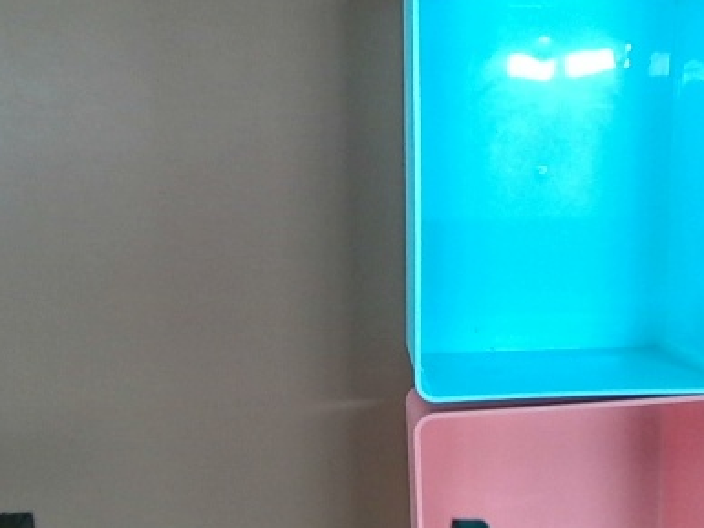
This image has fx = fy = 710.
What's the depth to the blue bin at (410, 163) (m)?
0.521 meters
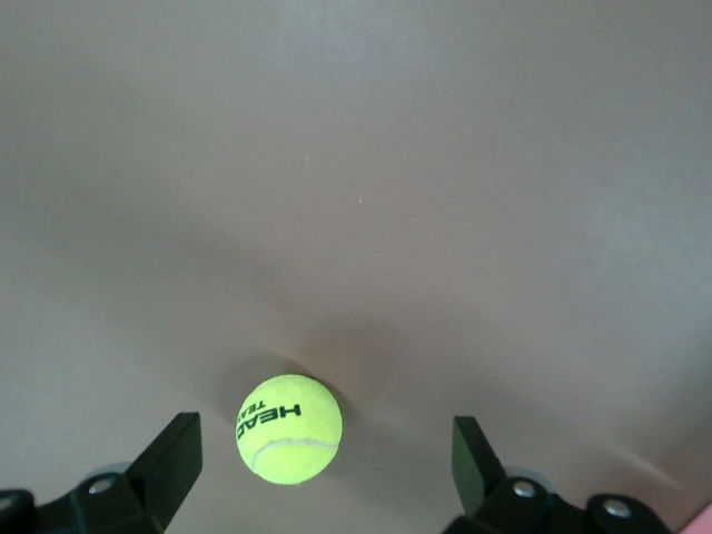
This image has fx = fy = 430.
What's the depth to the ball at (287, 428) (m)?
0.244 meters
